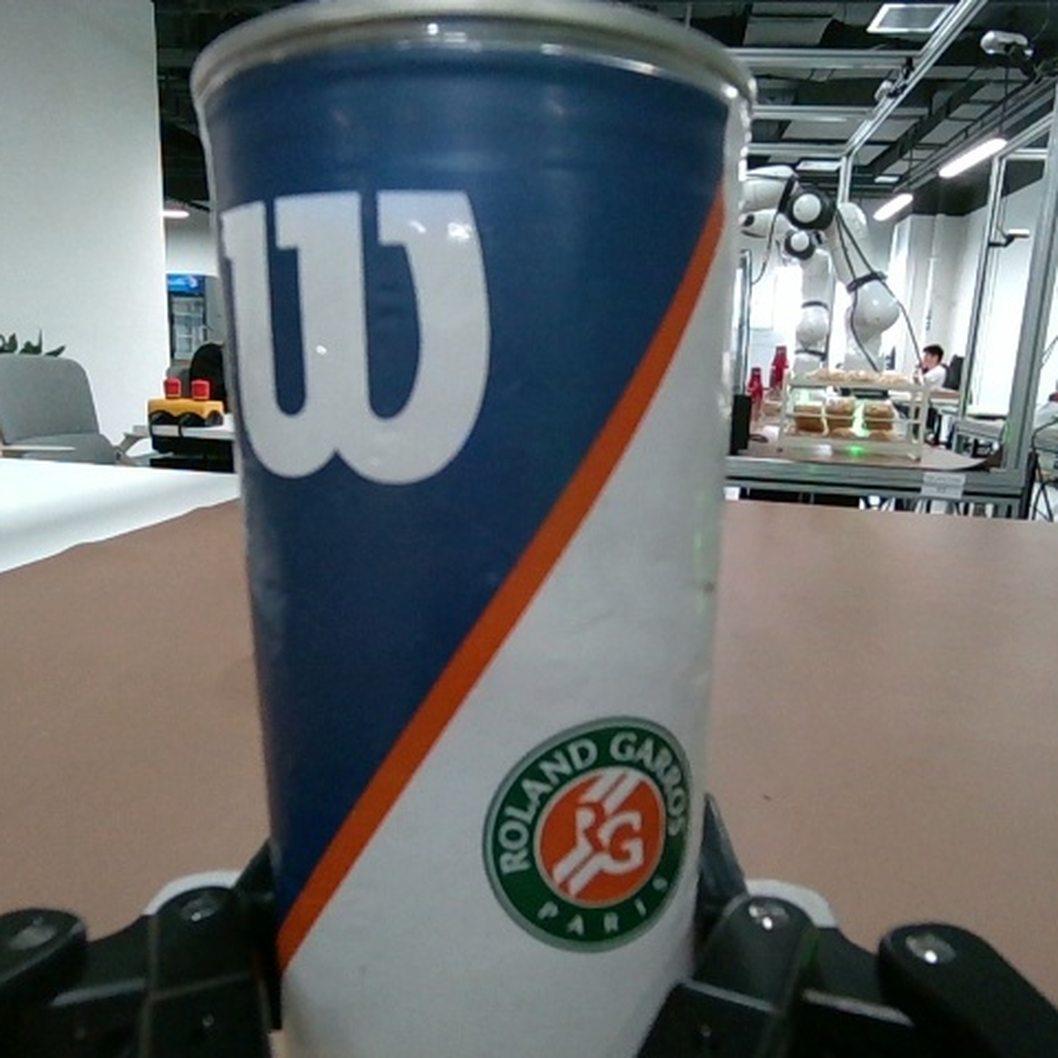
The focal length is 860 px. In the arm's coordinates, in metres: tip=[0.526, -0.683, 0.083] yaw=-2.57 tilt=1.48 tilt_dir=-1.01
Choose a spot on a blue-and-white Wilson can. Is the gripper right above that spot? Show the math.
Blue-and-white Wilson can: pixel (477, 199)
Going straight down, the gripper lands: below the image
Error right in the image ≈ -0.002 m
Error up in the image ≈ -0.061 m (as if seen from straight overhead; perspective puts the point's pixel above the landing spot)
Image right, in the arm's axes = (cos(yaw), sin(yaw)) = (cos(-2.57), sin(-2.57)) = (-0.841, -0.541)
Image up, in the arm's axes = (-sin(yaw), cos(yaw)) = (0.541, -0.841)
Move = error right * image right + error up * image up = -0.002 * (-0.841, -0.541) + (-0.061) * (0.541, -0.841) = (-0.031, 0.052) m
Goal = tip + move = (0.526, -0.683) + (-0.031, 0.052) = (0.495, -0.631) m
Distance to move = sqrt((-0.031)^2 + 0.052^2) = 0.061 m
Lined up (within 0.02 m)? 0.061 >= 0.02, so no
